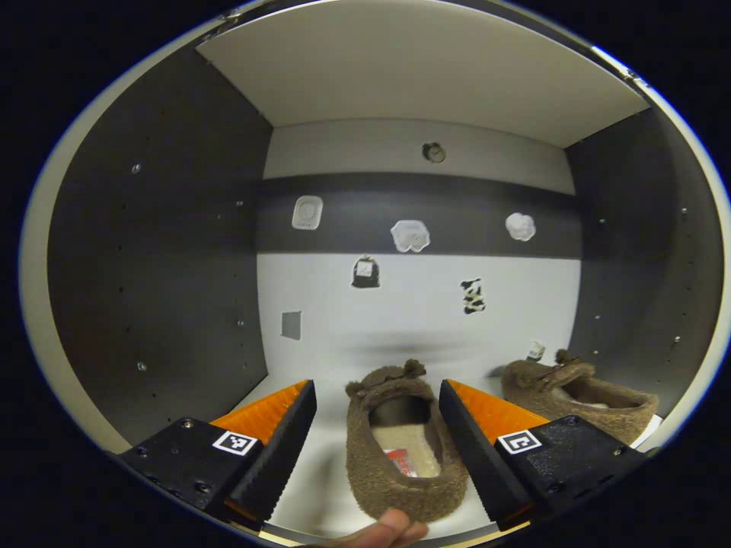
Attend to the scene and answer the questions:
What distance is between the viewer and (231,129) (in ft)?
0.63

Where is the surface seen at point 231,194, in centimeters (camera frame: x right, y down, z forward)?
(-14.9, -10.0, 22.6)

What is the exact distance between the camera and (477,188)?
26.9 centimetres

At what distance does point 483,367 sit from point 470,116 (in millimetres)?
403

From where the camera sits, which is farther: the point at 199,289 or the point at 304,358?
the point at 304,358

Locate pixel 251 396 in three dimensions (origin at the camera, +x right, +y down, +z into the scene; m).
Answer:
(-0.147, 0.175, 0.247)

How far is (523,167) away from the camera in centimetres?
26.2

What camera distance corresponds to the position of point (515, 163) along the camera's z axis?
26.2cm

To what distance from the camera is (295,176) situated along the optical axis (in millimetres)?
281

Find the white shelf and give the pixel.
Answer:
(317, 487)

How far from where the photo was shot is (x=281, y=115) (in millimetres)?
256

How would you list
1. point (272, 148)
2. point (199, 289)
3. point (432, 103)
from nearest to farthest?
point (199, 289) → point (432, 103) → point (272, 148)

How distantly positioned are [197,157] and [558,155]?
1.603 ft

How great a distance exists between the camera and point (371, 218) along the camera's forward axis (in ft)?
0.92

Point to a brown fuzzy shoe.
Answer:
(401, 450)

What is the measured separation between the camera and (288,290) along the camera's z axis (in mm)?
297

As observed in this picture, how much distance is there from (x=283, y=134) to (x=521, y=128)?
1.137 feet

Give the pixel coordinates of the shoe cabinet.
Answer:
(157, 228)

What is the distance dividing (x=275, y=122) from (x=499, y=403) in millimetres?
425

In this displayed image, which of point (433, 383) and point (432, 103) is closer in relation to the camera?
point (432, 103)
